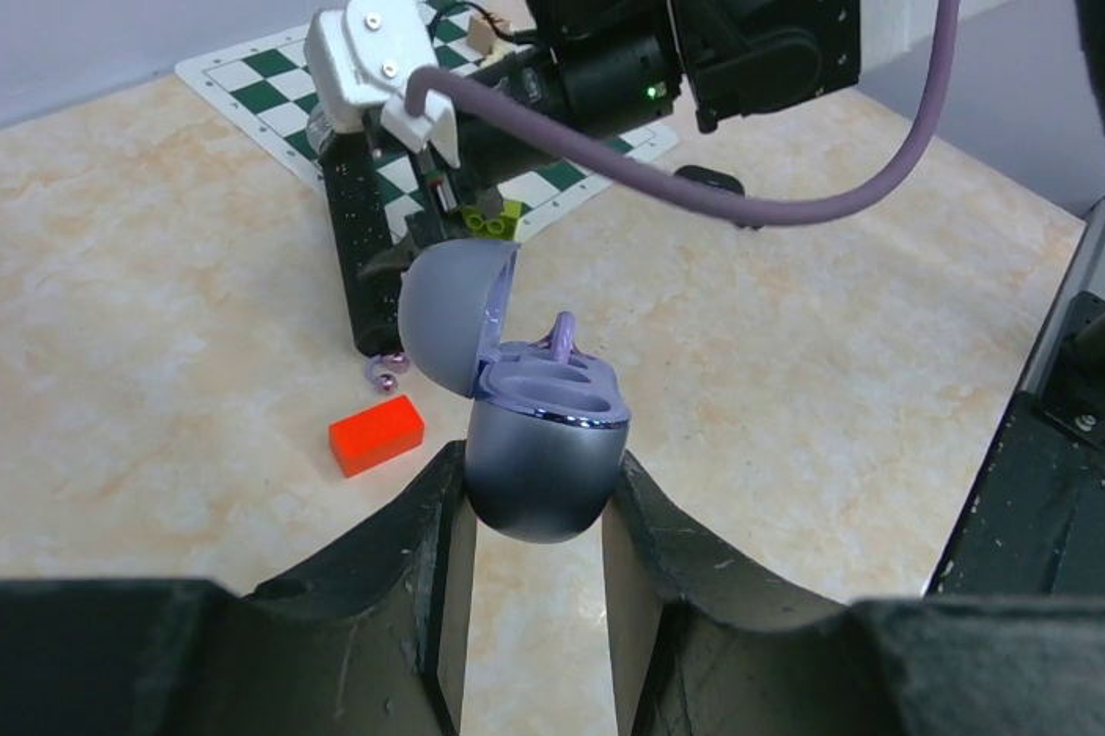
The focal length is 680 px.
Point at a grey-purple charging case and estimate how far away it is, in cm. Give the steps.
Location: (550, 417)
Edges: (459, 241), (583, 531)
Apparent span = √((583 - 459)² + (531 - 241)²) = 315 px
Real span ≈ 5.3 cm
Distance = focal length · real span / apparent span = 680 · 5.3 / 315 = 11.4 cm
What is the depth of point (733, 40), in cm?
29.5
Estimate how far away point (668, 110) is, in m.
0.339
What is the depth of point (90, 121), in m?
0.525
